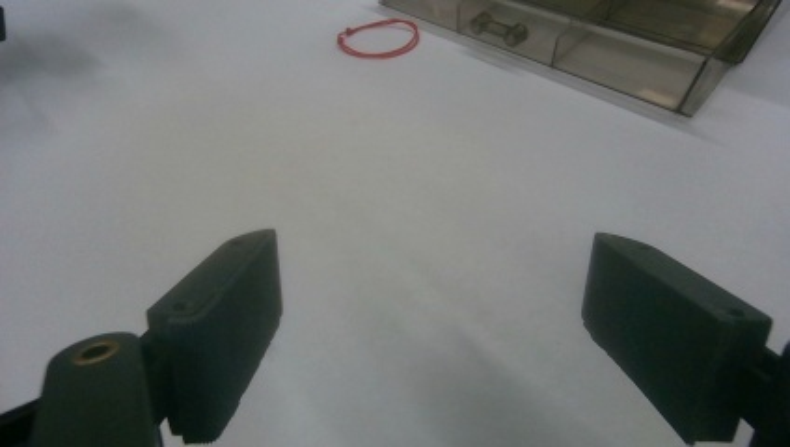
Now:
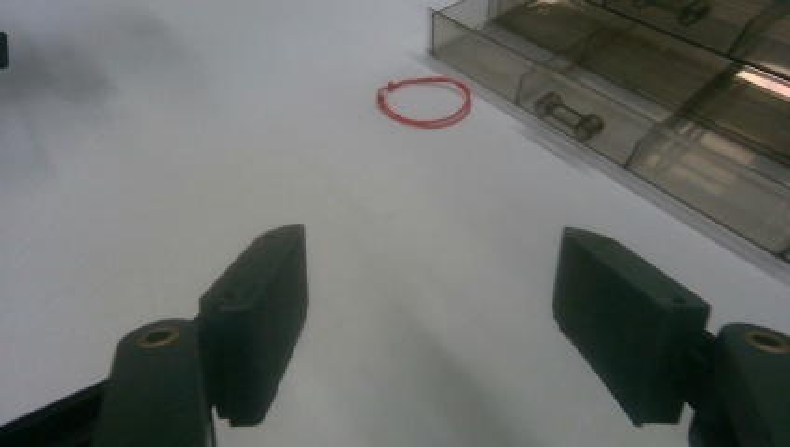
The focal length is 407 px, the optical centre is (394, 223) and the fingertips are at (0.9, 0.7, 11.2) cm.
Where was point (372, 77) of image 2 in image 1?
[332, 27]
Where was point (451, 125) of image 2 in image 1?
[405, 54]
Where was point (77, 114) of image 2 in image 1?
[69, 85]
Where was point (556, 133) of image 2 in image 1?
[492, 49]
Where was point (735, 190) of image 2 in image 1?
[637, 66]
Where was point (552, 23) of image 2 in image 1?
out of view
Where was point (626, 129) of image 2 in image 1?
[546, 30]
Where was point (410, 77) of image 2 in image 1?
[365, 22]
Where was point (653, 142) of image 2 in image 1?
[568, 37]
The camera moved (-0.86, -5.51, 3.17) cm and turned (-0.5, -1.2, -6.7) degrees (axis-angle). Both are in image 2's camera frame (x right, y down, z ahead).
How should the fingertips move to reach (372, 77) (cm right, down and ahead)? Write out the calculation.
In image 1: (332, 27)
Lens distortion: small
Corrected for the turn = (332, 27) rotated by (0.5, 1.2, 6.7) degrees = (364, 18)
Disparity in y = 18 − 77 = -59 px
Pixels from centre = 18 − 223 = -205 px
Depth = (focal length × move down − pixels from centre × move ahead) / disparity = (407 × (-5.51) − (-205) × 3.17) / (-59) = (-2242.57 − (-649.85)) / (-59) = -1592.72 / (-59) = 27.0 cm
Right of the camera = (x − centre x) × depth / focal length = (372 − 394) × 27.0 / 407 = -1.5 cm
Down from the camera = (y − centre y) × depth / focal length = (77 − 223) × 27.0 / 407 = -9.7 cm
From the fingertips = (right, down, depth) − fingertips = (-1.5, -9.7, 27.0) − (0.9, 0.7, 11.2) = (-2.4, -10.4, 15.8) cm
Between the fingers? no
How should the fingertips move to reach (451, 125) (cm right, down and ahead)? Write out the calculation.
In image 1: (405, 54)
Lens distortion: small
Corrected for the turn = (405, 54) rotated by (0.5, 1.2, 6.7) degrees = (434, 53)
Disparity in y = 53 − 125 = -72 px
Pixels from centre = 53 − 223 = -170 px
Depth = (focal length × move down − pixels from centre × move ahead) / disparity = (407 × (-5.51) − (-170) × 3.17) / (-72) = (-2242.57 − (-538.9)) / (-72) = -1703.67 / (-72) = 23.7 cm
Right of the camera = (x − centre x) × depth / focal length = (451 − 394) × 23.7 / 407 = 3.3 cm
Down from the camera = (y − centre y) × depth / focal length = (125 − 223) × 23.7 / 407 = -5.7 cm
From the fingertips = (right, down, depth) − fingertips = (3.3, -5.7, 23.7) − (0.9, 0.7, 11.2) = (2.4, -6.4, 12.5) cm
Between the fingers? no
